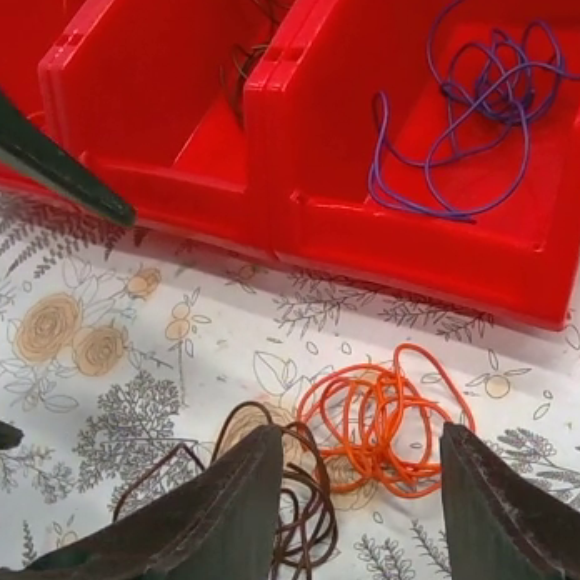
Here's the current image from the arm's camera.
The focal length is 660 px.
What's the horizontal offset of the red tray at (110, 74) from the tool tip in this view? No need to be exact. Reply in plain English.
Best guess: 12 cm to the left.
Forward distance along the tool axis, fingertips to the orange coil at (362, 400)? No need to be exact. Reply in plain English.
That'd be 7 cm.
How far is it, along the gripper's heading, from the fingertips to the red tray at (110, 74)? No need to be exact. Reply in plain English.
21 cm along the approach axis.
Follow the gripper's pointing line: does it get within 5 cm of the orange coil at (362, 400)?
no
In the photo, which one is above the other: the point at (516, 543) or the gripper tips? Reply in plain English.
In the photo, the gripper tips are above the point at (516, 543).
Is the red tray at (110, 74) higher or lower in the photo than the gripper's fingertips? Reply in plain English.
In the photo, the red tray at (110, 74) appears higher than the gripper's fingertips.
